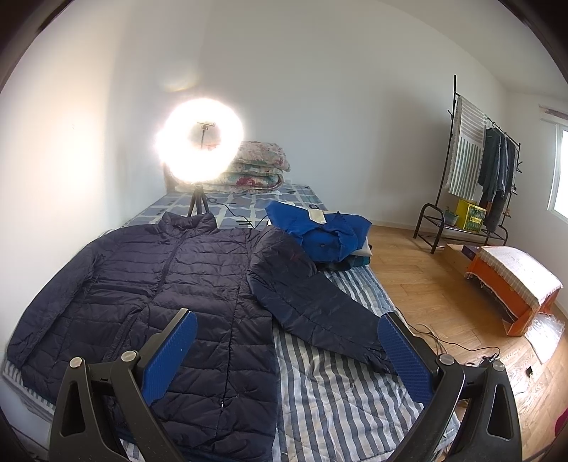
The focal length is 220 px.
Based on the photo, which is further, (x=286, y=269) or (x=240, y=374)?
(x=286, y=269)

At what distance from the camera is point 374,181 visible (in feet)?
5.98

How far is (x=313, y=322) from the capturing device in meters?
0.40

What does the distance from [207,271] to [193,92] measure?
62.84 inches

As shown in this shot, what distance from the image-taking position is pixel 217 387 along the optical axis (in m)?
0.27

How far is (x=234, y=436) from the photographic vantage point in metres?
0.20

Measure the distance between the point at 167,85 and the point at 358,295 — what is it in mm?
1415

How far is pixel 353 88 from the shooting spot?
4.720ft

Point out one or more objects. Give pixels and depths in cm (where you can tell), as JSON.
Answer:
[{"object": "crumpled blue garment", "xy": [319, 231], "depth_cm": 63.1}, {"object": "orange box", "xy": [508, 291]}, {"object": "clothes rack", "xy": [441, 221], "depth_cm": 150.5}]

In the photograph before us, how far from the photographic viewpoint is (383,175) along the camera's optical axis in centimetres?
180.0

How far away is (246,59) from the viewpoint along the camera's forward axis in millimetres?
1285

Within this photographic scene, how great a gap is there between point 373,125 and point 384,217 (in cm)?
87.0

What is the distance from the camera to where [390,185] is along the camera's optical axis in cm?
184.4

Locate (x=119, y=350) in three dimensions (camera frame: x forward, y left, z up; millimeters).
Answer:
(268, 263, -171)

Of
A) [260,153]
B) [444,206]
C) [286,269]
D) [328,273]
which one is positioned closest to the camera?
[286,269]

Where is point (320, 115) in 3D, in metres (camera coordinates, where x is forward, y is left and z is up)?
(1.552, -0.311, 1.036)

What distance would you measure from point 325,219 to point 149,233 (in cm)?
61.4

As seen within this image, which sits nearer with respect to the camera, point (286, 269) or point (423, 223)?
point (286, 269)
